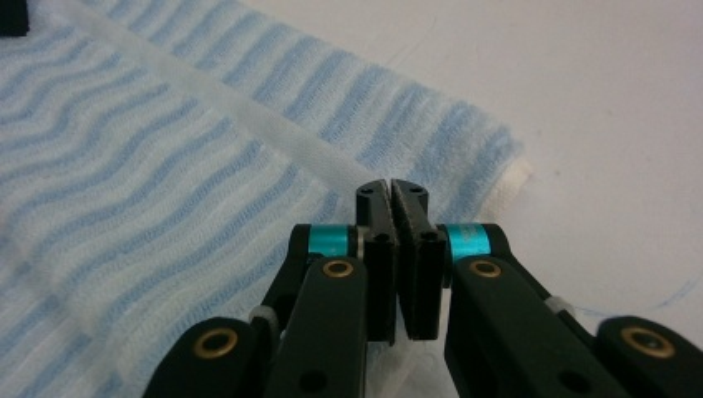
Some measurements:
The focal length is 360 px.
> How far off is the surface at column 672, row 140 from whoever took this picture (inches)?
5.2 inches, roughly.
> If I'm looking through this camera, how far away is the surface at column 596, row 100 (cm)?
That's 14.5 centimeters.
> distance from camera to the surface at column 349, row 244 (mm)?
About 78 millimeters from the camera.
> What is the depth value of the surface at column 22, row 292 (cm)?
10.1 centimeters, roughly.
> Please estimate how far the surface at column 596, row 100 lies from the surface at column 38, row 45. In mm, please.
They're about 277 millimeters apart.
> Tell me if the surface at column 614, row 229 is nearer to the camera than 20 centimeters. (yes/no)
yes
